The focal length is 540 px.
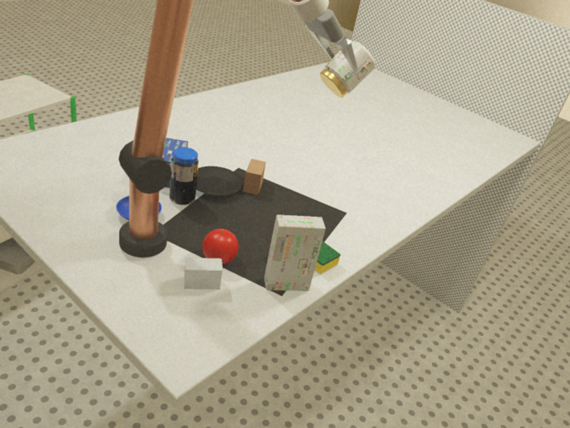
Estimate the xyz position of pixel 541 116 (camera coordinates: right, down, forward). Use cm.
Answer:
(93.7, -35.6, 196.7)

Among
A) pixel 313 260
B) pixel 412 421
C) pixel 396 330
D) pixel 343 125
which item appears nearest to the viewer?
pixel 313 260

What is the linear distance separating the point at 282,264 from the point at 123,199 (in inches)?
16.86

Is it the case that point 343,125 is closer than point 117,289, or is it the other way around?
point 117,289

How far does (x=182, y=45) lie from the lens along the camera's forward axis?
0.919 m

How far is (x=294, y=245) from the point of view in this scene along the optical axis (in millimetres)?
1043

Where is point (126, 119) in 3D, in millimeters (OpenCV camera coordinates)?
(-472, -281, 1601)

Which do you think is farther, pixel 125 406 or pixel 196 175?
pixel 125 406

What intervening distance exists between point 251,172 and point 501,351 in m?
1.593

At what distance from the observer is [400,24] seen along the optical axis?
221.7cm

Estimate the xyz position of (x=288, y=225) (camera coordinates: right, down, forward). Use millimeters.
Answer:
(6, 21, 1018)

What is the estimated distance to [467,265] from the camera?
2.386m

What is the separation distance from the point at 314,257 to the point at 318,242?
0.040 m

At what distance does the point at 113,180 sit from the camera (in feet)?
4.370

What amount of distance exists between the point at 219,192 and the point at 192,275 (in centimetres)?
35.6

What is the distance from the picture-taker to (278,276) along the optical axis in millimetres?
1086

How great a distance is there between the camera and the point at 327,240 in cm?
128.0

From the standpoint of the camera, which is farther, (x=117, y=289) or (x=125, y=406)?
(x=125, y=406)

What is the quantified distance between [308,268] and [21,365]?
133.3cm

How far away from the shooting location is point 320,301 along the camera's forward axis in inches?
44.49

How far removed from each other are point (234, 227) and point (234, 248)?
0.483ft

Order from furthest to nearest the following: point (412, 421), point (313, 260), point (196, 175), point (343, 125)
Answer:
1. point (412, 421)
2. point (343, 125)
3. point (196, 175)
4. point (313, 260)

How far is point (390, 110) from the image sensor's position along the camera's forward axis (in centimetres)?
200.8
